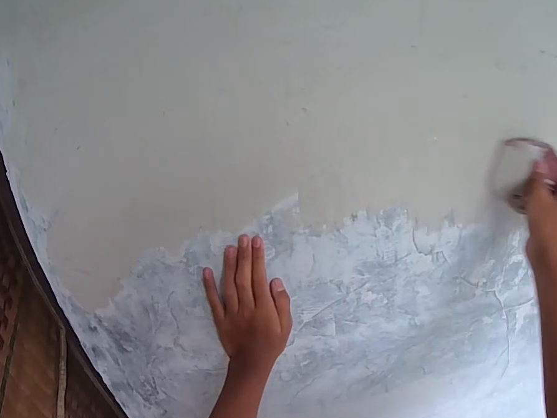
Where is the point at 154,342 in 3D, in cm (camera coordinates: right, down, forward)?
(-17.4, 17.2, 47.7)

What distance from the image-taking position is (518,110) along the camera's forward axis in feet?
1.342

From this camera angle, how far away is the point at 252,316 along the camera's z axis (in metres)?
0.440

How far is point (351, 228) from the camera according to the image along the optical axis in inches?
17.68

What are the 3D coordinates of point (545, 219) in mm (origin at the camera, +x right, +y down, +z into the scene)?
(296, 3, 353)

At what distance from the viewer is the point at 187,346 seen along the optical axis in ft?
1.587

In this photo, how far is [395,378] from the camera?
547mm

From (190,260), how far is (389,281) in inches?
10.01

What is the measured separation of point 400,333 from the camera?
0.511 meters

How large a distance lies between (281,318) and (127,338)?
216 millimetres

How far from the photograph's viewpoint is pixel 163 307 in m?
0.460

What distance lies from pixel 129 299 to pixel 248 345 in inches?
6.39

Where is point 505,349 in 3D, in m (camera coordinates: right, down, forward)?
(0.395, 0.244, 0.554)

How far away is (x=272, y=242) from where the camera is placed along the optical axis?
0.446 m

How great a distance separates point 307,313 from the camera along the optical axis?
1.580 ft

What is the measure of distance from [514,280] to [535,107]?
0.899ft

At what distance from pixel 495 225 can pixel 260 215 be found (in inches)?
12.64

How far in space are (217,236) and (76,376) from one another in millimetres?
373
